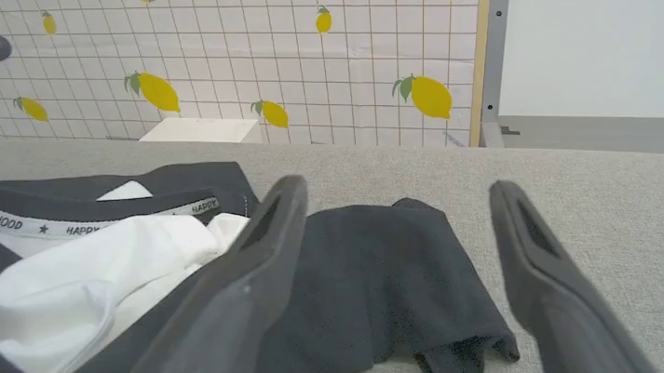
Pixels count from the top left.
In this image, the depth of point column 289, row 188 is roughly 11 cm.
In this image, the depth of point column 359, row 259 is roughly 26 cm.
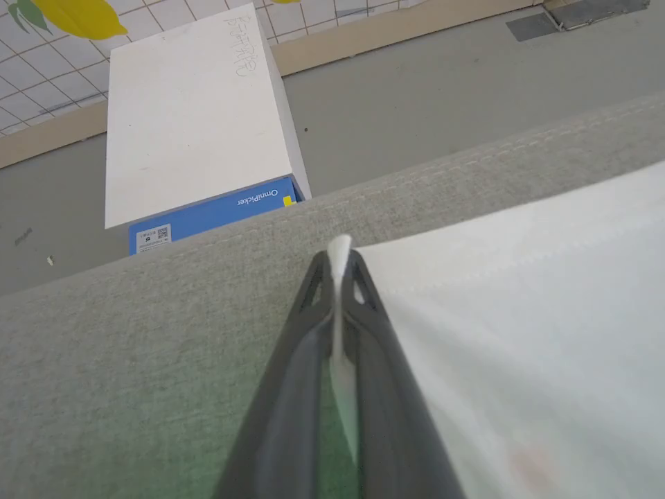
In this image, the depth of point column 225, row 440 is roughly 9 cm.
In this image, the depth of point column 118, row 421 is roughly 10 cm.
